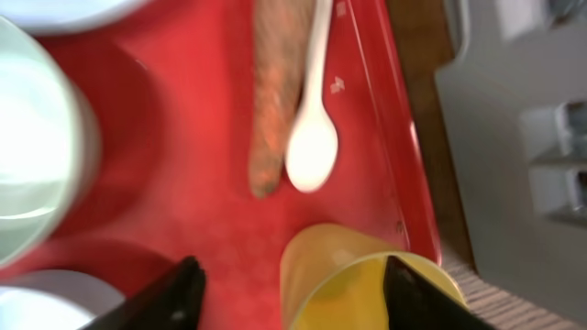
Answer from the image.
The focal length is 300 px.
In this image, the spot at pixel (337,42) is behind the spot at pixel (64,296) by roughly 4.9cm.
The spot at pixel (551,298) is at a depth of 17.0cm.
Depth comparison of the spot at pixel (501,308) and the spot at pixel (527,174): the farther is the spot at pixel (501,308).
Of the spot at pixel (453,198) and the spot at pixel (233,81), the shallower in depth is the spot at pixel (233,81).
Between the spot at pixel (233,81) and the spot at pixel (453,198), the distance is 17.0cm.
Between the spot at pixel (551,298) and the spot at pixel (501,308), the distance is 6.5cm.
